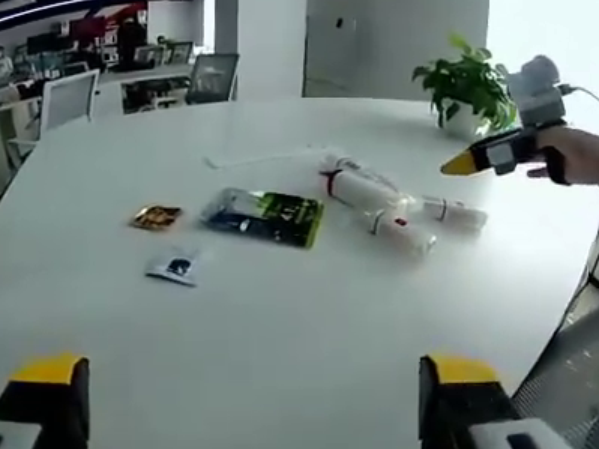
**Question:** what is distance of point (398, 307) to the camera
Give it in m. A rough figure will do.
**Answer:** about 0.32 meters

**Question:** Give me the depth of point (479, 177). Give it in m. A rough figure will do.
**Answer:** about 0.67 meters

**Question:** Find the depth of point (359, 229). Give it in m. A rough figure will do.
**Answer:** about 0.44 meters

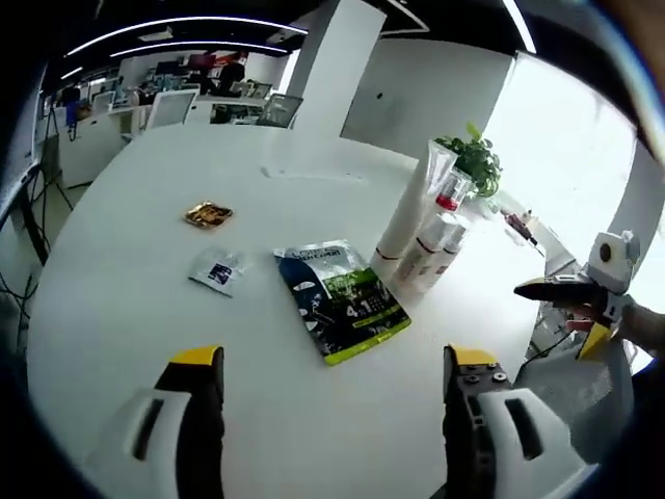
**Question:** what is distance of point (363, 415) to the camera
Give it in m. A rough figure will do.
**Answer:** about 0.15 meters

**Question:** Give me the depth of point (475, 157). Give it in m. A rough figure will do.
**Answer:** about 0.77 meters

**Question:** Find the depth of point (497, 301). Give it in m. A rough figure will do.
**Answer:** about 0.34 meters

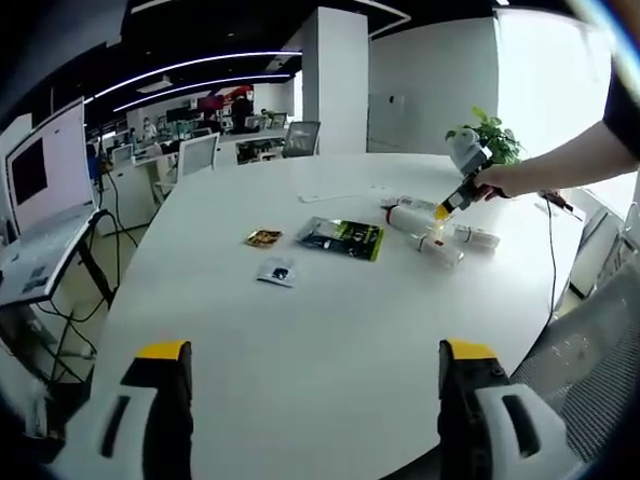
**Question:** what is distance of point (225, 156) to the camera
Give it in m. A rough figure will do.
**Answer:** about 2.11 meters

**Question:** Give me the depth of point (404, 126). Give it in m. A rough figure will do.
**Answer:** about 2.94 meters

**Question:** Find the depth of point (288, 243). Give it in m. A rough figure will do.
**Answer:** about 0.43 meters

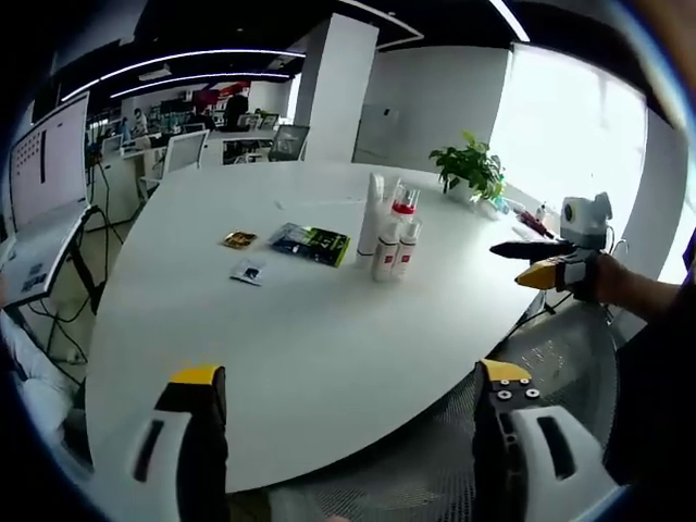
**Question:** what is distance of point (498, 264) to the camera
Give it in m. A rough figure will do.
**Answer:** about 0.57 meters

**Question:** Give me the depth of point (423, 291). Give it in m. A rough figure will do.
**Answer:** about 0.41 meters

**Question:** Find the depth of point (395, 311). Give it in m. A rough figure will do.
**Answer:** about 0.36 meters

